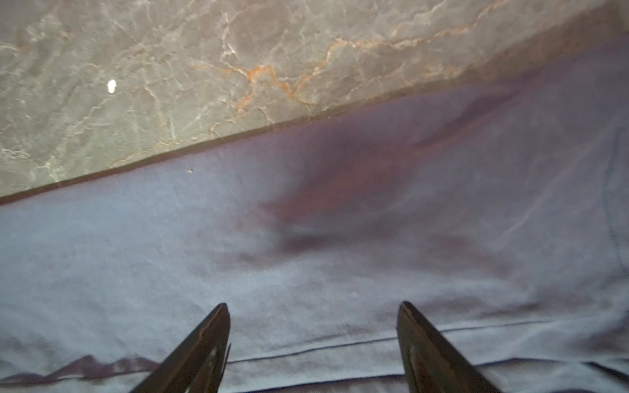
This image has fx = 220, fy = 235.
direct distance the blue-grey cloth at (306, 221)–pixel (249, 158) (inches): 2.0
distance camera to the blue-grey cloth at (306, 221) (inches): 5.2
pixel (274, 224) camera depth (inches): 5.3
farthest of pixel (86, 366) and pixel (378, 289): pixel (86, 366)
